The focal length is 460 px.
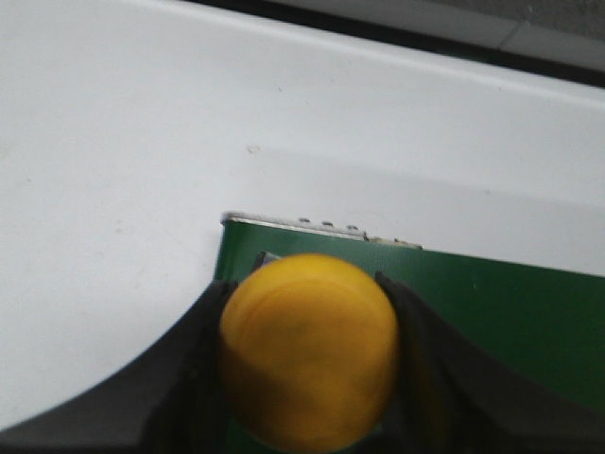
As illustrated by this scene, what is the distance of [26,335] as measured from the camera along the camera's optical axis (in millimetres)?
283

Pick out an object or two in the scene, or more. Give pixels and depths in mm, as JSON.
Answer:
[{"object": "belt", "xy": [500, 313], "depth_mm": 253}, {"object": "white tabletop", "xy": [142, 188], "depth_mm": 320}, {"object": "yellow button", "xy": [309, 349], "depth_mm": 96}]

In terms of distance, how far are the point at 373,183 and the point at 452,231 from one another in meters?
0.066

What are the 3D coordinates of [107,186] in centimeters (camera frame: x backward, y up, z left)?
(-31.7, 1.3, 13.3)

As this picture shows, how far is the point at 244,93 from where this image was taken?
353mm

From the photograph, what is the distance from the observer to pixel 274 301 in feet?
0.321

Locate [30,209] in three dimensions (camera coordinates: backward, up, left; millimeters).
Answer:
(-306, -2, 178)

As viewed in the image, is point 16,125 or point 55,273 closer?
point 55,273

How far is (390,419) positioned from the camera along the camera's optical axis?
0.108m

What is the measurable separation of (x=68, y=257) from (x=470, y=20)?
1.088ft

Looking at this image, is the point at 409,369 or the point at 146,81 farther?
the point at 146,81

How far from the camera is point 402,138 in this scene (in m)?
0.358

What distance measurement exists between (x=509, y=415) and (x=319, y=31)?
1.180 feet

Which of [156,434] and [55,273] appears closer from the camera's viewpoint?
[156,434]

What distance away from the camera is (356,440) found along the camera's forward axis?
9.6 cm

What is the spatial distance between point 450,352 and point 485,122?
325 mm

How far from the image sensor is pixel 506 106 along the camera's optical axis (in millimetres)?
380

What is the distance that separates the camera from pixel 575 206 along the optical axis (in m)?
0.357
